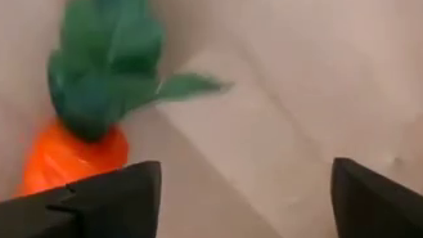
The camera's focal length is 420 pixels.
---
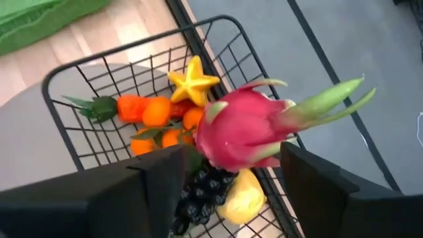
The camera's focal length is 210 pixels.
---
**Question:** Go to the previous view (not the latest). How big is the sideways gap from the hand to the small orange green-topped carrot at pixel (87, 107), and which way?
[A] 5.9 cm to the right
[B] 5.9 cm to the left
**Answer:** [B]

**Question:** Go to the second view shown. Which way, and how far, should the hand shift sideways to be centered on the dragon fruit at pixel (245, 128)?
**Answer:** 1.6 cm to the right

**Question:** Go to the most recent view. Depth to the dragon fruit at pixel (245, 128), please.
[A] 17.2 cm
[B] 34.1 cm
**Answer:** [A]

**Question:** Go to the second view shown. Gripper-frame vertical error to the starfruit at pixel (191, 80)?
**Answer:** 1.0 cm up

